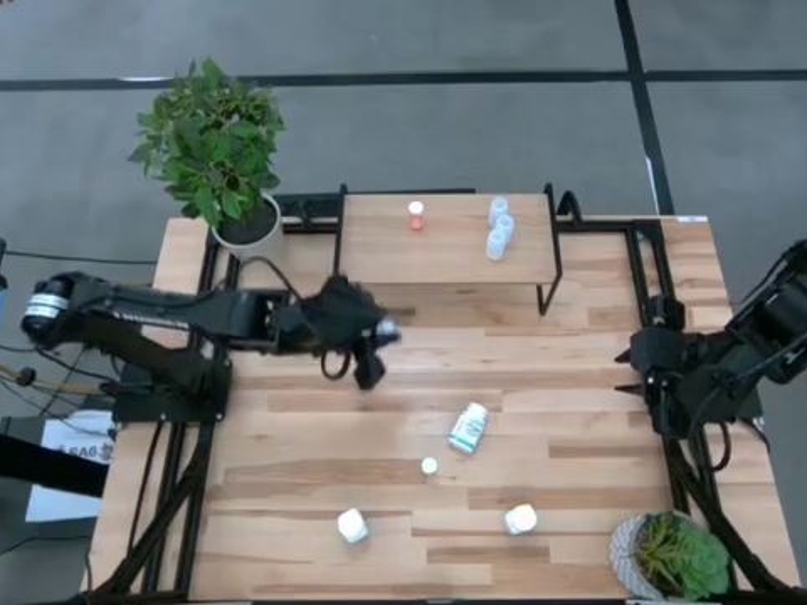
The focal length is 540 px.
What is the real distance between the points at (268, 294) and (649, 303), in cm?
50.1
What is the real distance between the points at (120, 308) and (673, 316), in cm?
69.3
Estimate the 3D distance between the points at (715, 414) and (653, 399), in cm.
12.4
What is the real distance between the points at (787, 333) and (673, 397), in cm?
15.9
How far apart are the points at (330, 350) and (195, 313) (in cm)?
18.6
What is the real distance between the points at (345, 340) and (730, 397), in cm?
48.4
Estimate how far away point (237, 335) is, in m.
0.673
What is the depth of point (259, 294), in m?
0.701
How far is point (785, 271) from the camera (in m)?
0.748
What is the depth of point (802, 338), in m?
0.532
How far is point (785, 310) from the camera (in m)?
0.536
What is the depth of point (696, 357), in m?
0.624
